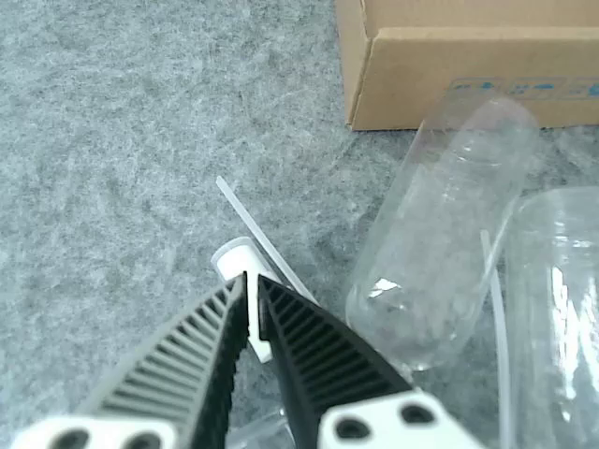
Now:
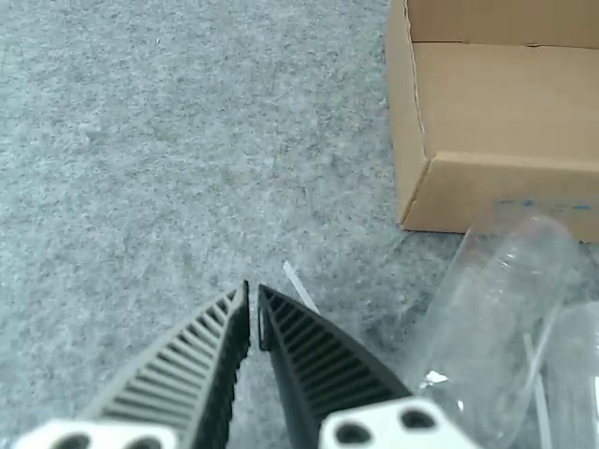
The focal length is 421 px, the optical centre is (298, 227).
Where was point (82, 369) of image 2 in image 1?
[9, 315]
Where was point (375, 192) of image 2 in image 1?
[321, 91]
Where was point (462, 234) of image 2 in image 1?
[416, 129]
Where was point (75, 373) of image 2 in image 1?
[1, 320]
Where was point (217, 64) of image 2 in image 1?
out of view
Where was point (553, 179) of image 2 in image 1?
[513, 52]
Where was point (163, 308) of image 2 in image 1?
[91, 241]
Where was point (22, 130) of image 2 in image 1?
out of view
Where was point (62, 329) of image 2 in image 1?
out of view
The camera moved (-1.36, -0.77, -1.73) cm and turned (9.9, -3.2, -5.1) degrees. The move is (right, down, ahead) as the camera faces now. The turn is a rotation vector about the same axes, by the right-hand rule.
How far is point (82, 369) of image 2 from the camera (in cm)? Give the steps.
In image 1: (9, 315)
Lens distortion: small
Without the rotation = (9, 315) rotated by (-9.9, 3.2, 5.1) degrees = (20, 364)
Shift in x = 20 - 82 = -62 px
Pixels from centre = 20 - 298 = -278 px
Depth = (focal length · move right - pixels from centre · move ahead) / shift = (421 · (-1.36) - (-278) · (-1.73)) / (-62) = (-572.56 - 480.94) / (-62) = -1053.5 / (-62) = 17.0 cm
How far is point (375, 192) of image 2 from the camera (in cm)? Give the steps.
In image 1: (321, 91)
Lens distortion: small
Without the rotation = (321, 91) rotated by (-9.9, 3.2, 5.1) degrees = (352, 171)
Shift in x = 352 - 375 = -23 px
Pixels from centre = 352 - 298 = 54 px
Depth = (focal length · move right - pixels from centre · move ahead) / shift = (421 · (-1.36) - 54 · (-1.73)) / (-23) = (-572.56 - (-93.42)) / (-23) = -479.14 / (-23) = 20.8 cm
